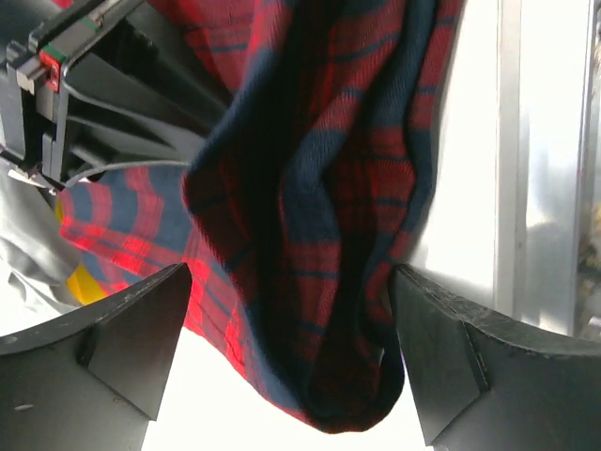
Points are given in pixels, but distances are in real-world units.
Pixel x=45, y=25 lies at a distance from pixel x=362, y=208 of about 15.1 centimetres.
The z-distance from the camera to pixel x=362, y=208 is 14.1 centimetres.
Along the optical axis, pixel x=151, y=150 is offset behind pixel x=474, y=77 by 8.0 centimetres.
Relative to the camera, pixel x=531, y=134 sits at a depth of 10.6 centimetres.
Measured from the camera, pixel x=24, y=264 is 37.3 centimetres away.
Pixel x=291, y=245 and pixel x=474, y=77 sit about 8.3 centimetres from each other.
